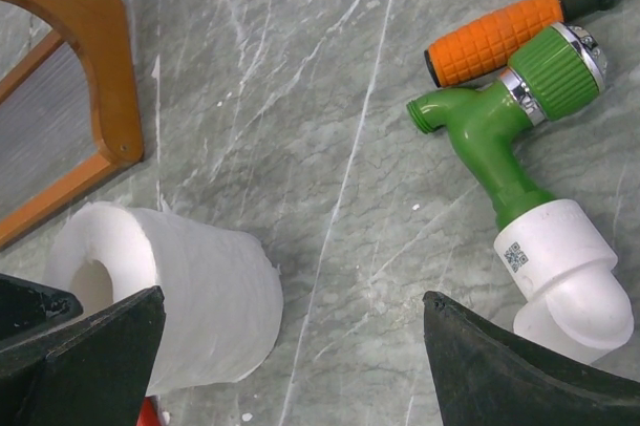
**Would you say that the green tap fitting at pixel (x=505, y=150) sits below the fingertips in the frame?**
No.

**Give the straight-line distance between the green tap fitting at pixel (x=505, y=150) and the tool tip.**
13.0 centimeters.

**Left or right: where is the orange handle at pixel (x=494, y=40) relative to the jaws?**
Right.

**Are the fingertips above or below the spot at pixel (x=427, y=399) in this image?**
Above.

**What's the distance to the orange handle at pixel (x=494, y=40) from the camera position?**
22.0 centimeters.

